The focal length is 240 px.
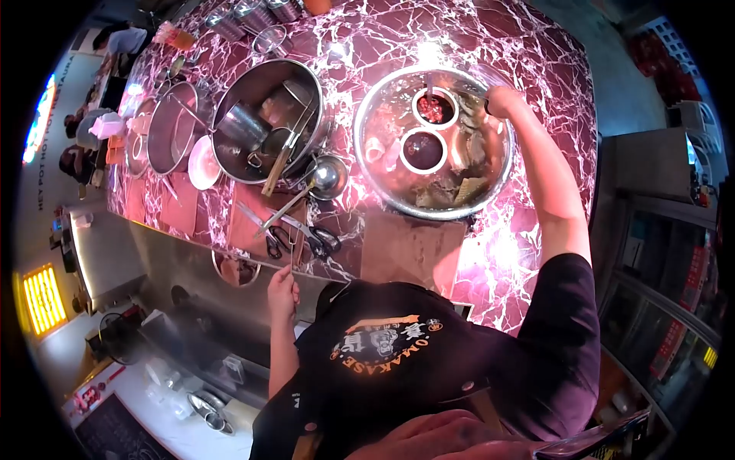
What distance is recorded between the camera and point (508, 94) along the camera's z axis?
1.125 feet

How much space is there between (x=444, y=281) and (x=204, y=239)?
2.713ft

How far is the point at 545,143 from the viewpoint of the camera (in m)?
0.295

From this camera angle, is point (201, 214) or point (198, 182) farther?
point (201, 214)

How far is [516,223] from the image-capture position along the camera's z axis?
592 mm

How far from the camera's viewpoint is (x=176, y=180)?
656 millimetres

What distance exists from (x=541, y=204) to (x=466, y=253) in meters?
0.325

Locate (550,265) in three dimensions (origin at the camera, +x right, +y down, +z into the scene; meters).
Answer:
(0.241, 0.042, 0.257)

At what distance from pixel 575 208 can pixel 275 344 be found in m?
0.622

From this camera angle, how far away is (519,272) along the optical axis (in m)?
0.615

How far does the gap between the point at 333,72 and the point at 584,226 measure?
70.0 cm

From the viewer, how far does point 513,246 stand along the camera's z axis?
603 mm

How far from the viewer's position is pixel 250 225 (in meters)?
0.660

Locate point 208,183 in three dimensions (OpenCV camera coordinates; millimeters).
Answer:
(-526, -165, 596)

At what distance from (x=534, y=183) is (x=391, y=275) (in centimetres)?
43.8

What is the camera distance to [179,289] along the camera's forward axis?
157.7 centimetres

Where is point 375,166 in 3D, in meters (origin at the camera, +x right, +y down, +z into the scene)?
(0.001, -0.180, 0.600)

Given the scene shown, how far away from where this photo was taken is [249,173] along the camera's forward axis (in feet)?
2.078

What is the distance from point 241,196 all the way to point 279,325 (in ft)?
1.397
